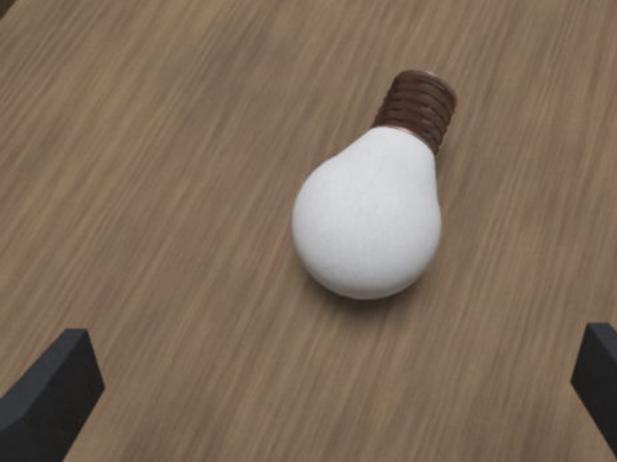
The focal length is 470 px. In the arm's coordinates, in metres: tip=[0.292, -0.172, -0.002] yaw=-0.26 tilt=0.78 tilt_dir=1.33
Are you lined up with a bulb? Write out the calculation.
Bulb: at (378, 195)
Where the gripper would land if it went straight down: (342, 366)
Error right in the image ≈ 0.012 m
Error up in the image ≈ 0.046 m
Image right, in the arm's axes = (cos(yaw), sin(yaw)) = (cos(-0.26), sin(-0.26)) = (0.966, -0.257)
Image up, in the arm's axes = (-sin(yaw), cos(yaw)) = (0.257, 0.966)
Move = error right × image right + error up × image up = 0.012 × (0.966, -0.257) + 0.046 × (0.257, 0.966) = (0.023, 0.041) m
Goal = tip + move = (0.292, -0.172) + (0.023, 0.041) = (0.315, -0.131) m
Length of the move = √(0.023² + 0.041²) = 0.047 m
Lined up (within 0.02 m)? 0.047 ≥ 0.02, so no
